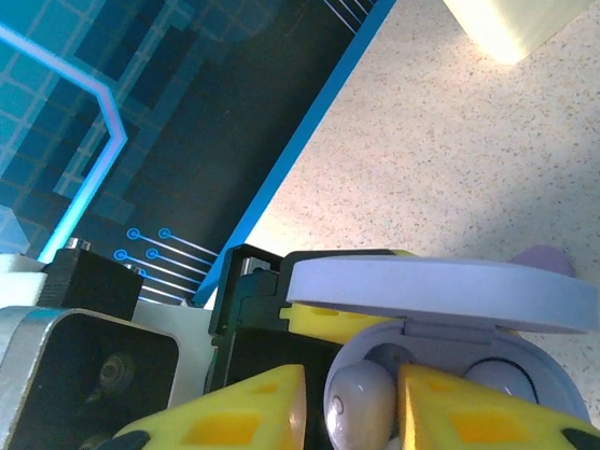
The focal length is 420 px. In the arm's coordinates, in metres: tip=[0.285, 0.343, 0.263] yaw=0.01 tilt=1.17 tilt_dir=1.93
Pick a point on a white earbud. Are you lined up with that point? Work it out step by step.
White earbud: at (362, 397)
Where the gripper would land if lowered straight down: (352, 386)
Error right in the image ~ 0.002 m
Error up in the image ~ -0.002 m
Image right, in the arm's axes = (cos(yaw), sin(yaw)) = (cos(0.01), sin(0.01)) = (1.000, 0.010)
Image up, in the arm's axes = (-sin(yaw), cos(yaw)) = (-0.010, 1.000)
Move = error right * image right + error up * image up = 0.002 * (1.000, 0.010) + (-0.002) * (-0.010, 1.000) = (0.002, -0.002) m
Goal = tip + move = (0.285, 0.343) + (0.002, -0.002) = (0.287, 0.341) m
Distance to move = sqrt(0.002**2 + (-0.002)**2) = 0.003 m
Lined up (within 0.02 m)? 0.003 < 0.02, so yes
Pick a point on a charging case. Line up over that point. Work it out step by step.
Charging case: at (454, 311)
Where the gripper would land if lowered straight down: (352, 386)
Error right in the image ~ 0.035 m
Error up in the image ~ 0.002 m
Image right, in the arm's axes = (cos(yaw), sin(yaw)) = (cos(0.01), sin(0.01)) = (1.000, 0.010)
Image up, in the arm's axes = (-sin(yaw), cos(yaw)) = (-0.010, 1.000)
Move = error right * image right + error up * image up = 0.035 * (1.000, 0.010) + 0.002 * (-0.010, 1.000) = (0.035, 0.002) m
Goal = tip + move = (0.285, 0.343) + (0.035, 0.002) = (0.320, 0.345) m
Distance to move = sqrt(0.035**2 + 0.002**2) = 0.035 m
Lined up already (within 0.02 m)? 0.035 >= 0.02, so no
